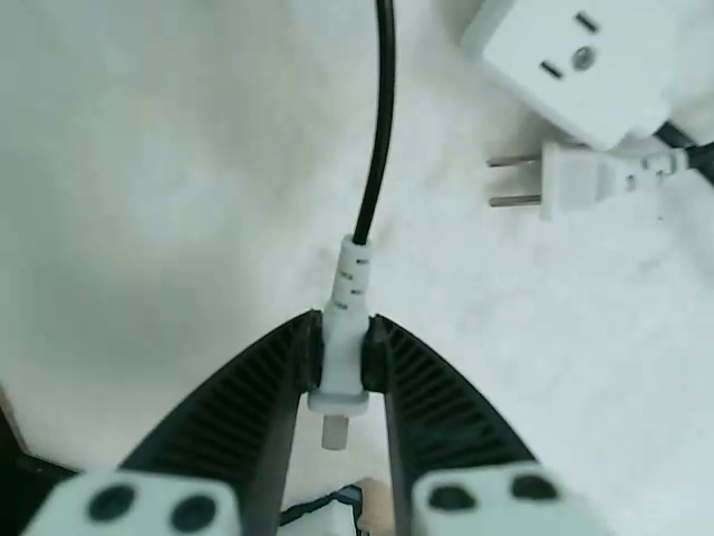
From the viewpoint of this photo, the outlet at (580, 61) is 0.123 meters away.
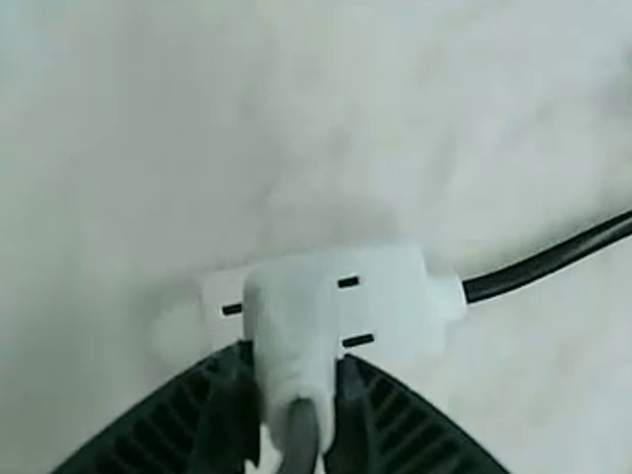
From the viewpoint of this photo, the white socket at (352, 303) is 0.176 meters away.
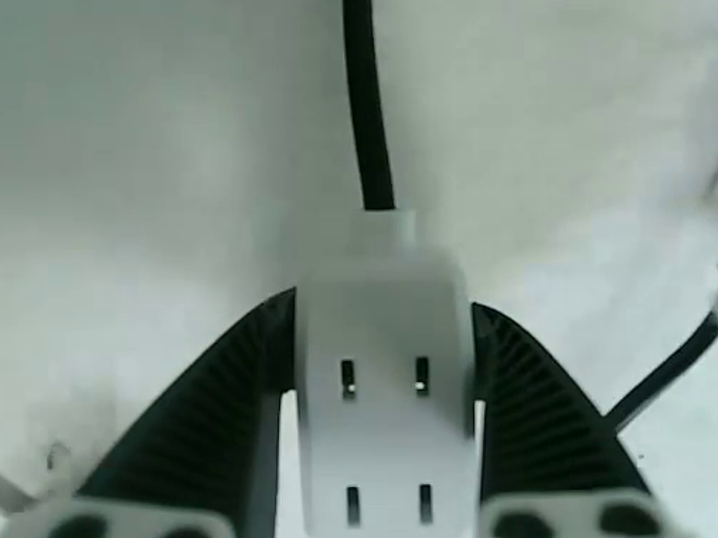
From the viewpoint of this photo, the plug at (3, 493) is 0.128 meters away.
